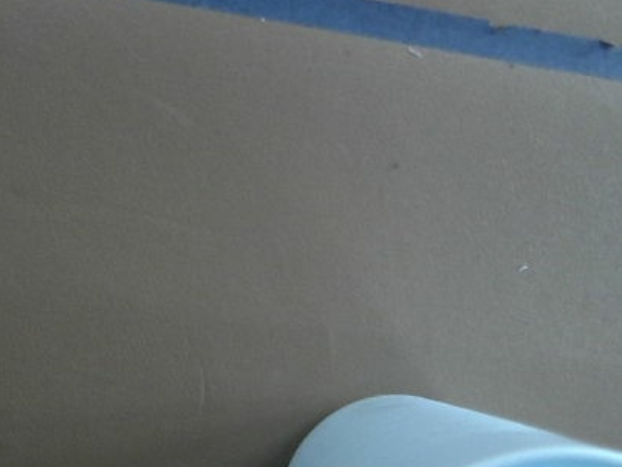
Find the distance between the spot at pixel [268, 441] and the camera. Give it in centimeters. Round it.
18 centimetres

Determine the distance from the spot at pixel [520, 190] to the spot at pixel [254, 121]. Give it in centimeters. Round it.
7 centimetres

Not the pixel distance, the real one: how far is the spot at pixel [588, 296] from the spot at pixel [110, 388], in centimeters? Round it.
13 centimetres

depth from camera for the spot at pixel [254, 121]
Give it in centimeters. Round it.
18 centimetres

Guess how far the spot at pixel [110, 388] is from the lens. Give it in centimeters. Round it.
18 centimetres

